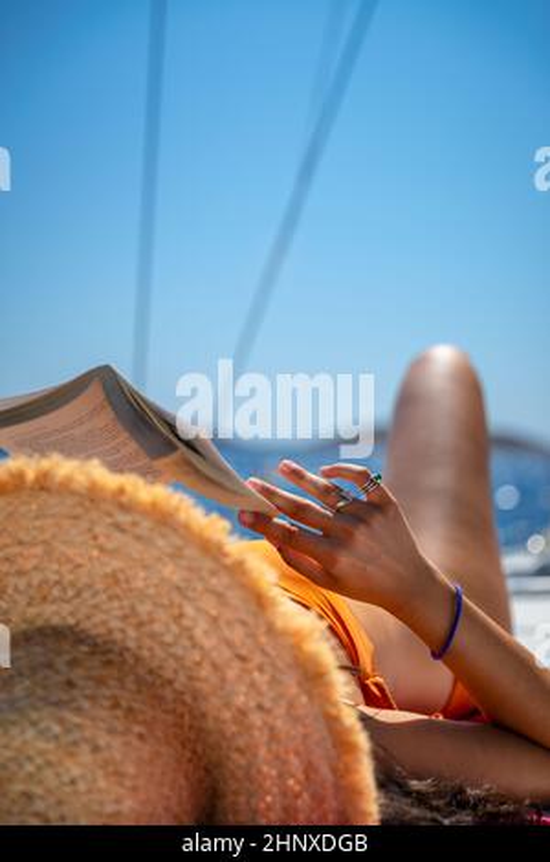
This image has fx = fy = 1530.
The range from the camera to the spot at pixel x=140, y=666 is 0.887 meters.
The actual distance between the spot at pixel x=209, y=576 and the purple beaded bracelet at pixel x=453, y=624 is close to 0.332 meters.
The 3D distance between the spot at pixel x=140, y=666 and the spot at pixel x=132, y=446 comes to 0.261 meters.
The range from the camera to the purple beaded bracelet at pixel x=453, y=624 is 1.185 meters.
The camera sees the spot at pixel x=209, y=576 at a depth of 0.911 meters.
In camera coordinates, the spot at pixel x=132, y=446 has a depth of 1.114 meters.
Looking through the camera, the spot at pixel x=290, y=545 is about 1.155 meters away.
